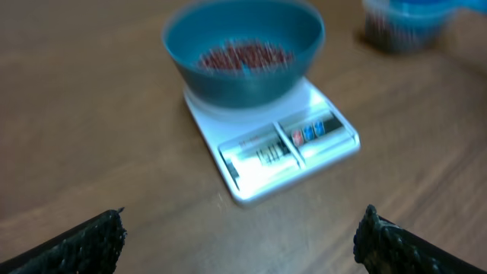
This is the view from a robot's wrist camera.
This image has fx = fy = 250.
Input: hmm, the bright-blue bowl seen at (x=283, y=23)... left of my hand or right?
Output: right
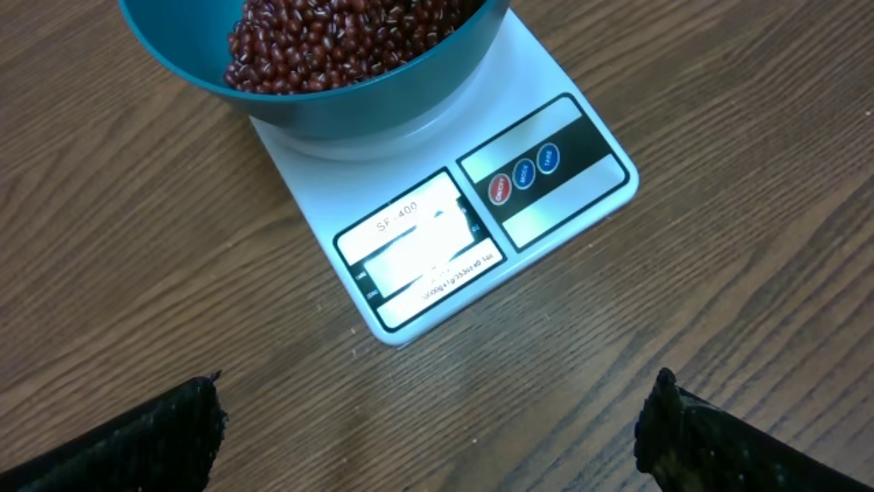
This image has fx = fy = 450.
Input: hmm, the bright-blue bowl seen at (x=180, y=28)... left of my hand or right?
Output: left
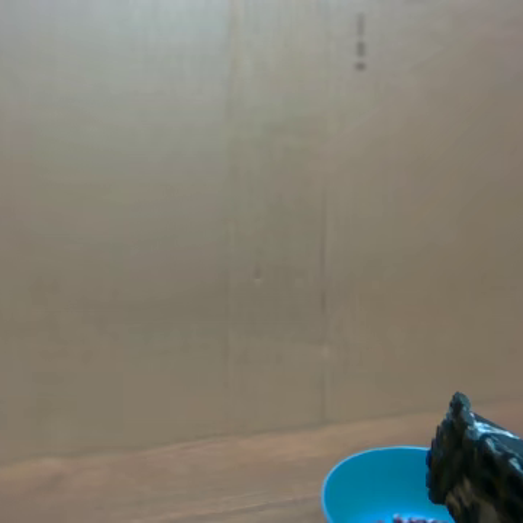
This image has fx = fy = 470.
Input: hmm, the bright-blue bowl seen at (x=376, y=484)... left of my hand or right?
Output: right
